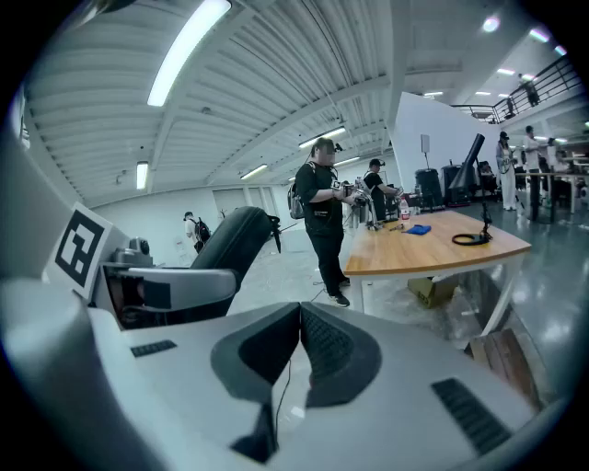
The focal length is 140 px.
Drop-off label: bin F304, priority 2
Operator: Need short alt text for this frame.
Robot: Gripper view of people in a workshop
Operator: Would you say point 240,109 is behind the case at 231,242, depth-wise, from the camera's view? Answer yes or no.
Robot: Yes
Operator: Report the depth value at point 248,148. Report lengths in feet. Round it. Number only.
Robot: 9
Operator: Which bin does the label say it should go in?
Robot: F304
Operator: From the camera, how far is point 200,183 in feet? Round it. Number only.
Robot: 13
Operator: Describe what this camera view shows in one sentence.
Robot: A fisheye view over a dark two-jaw gripper in a large white industrial room, with people in dark clothes standing near a wooden-topped table and more people in the background.
